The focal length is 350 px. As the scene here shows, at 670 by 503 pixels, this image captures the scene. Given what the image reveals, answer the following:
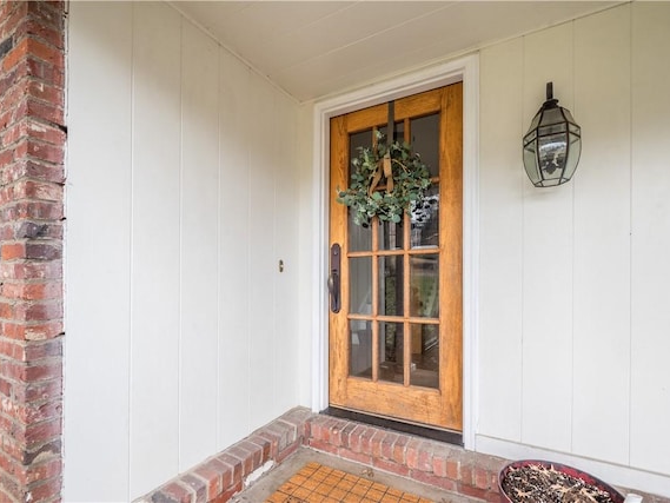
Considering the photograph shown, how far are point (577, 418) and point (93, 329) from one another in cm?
200

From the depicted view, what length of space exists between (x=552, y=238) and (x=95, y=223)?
6.18 feet

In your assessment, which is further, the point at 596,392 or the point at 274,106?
the point at 274,106

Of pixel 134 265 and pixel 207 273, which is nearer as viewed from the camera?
pixel 134 265

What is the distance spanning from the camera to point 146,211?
144cm

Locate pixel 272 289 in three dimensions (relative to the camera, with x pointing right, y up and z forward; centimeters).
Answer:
(-37, -22, 208)

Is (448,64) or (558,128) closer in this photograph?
(558,128)

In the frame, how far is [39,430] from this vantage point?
113 cm

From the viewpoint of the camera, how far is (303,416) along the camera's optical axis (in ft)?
6.97

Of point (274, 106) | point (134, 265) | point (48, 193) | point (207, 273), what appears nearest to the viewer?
point (48, 193)

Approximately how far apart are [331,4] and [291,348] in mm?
1848

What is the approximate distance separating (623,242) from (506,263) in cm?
46

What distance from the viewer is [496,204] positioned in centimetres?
171

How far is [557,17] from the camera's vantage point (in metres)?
1.56

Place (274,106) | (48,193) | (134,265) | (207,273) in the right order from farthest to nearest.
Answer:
(274,106), (207,273), (134,265), (48,193)

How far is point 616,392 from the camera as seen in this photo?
4.74 feet

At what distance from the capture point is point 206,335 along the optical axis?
1.68 metres

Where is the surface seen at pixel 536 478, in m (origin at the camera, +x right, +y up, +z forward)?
(0.78, -0.88, 1.32)

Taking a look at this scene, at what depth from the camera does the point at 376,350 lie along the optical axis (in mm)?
2092

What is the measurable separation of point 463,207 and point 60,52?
175 cm

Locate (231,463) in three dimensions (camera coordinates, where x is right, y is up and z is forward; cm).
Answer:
(-48, -98, 164)

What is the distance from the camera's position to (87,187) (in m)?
1.26

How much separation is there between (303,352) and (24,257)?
5.03 feet
